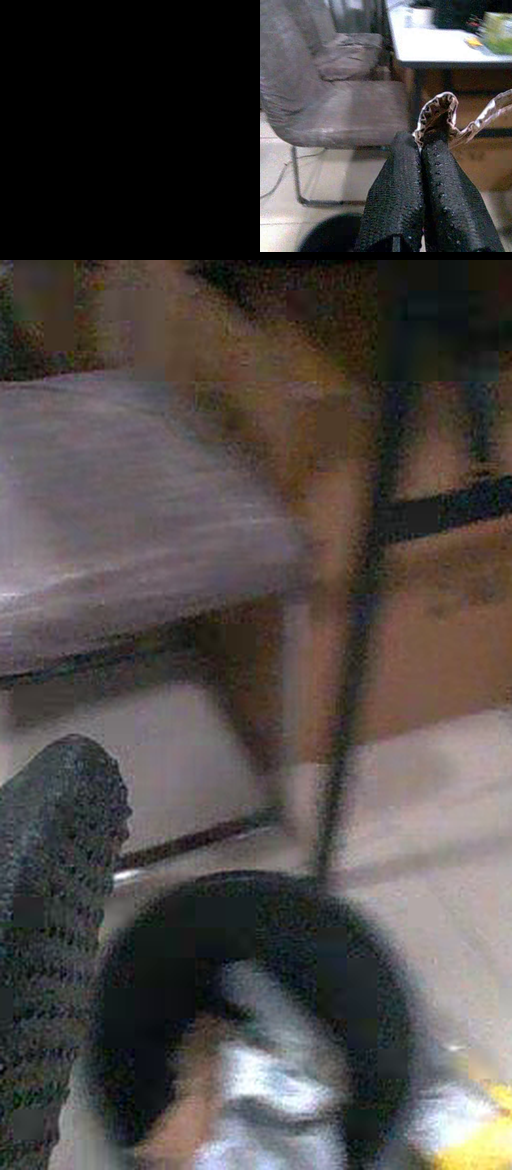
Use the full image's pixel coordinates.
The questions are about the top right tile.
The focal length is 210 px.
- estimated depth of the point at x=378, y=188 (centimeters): 6.4
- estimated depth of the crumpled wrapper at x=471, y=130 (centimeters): 8.6
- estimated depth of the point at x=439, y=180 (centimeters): 6.3
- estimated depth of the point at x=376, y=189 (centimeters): 6.5
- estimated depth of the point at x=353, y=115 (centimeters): 79.3
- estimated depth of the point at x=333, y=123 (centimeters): 75.3
